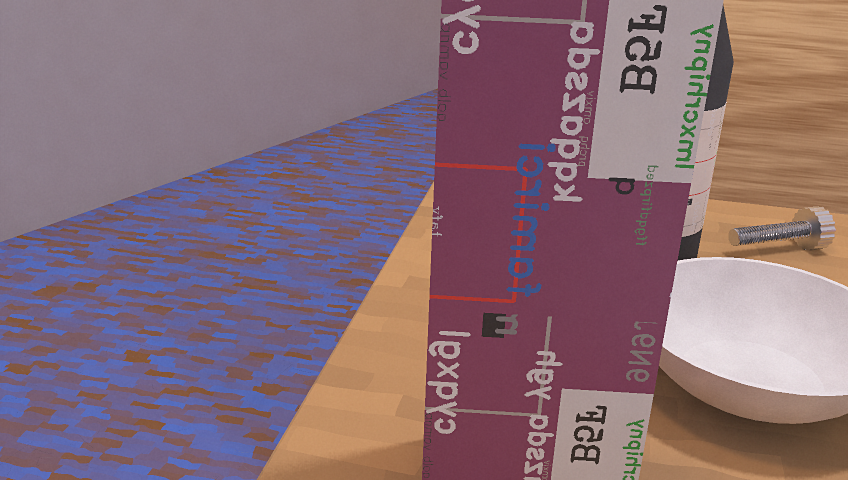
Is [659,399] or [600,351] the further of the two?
[659,399]

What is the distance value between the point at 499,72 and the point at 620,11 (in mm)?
36

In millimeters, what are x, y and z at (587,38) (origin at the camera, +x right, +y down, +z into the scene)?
(45, -56, 241)

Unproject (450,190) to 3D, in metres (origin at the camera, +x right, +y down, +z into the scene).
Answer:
(0.008, -0.015, 0.263)

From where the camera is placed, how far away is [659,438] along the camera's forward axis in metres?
0.400

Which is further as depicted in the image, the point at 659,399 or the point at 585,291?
the point at 659,399

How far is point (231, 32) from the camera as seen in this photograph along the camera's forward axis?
301.6 cm

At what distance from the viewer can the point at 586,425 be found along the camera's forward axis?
0.973 feet

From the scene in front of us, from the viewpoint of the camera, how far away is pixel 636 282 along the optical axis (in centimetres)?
27.2

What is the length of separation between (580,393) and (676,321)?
0.195 m

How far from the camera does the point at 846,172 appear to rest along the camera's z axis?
0.790 metres

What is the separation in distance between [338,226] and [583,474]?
2.423 meters

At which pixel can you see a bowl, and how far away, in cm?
[758, 339], 47.0 cm

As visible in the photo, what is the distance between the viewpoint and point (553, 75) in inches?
9.68

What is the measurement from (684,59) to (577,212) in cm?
5.4

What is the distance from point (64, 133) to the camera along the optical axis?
2.601m

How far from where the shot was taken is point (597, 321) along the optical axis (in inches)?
10.98

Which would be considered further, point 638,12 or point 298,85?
point 298,85
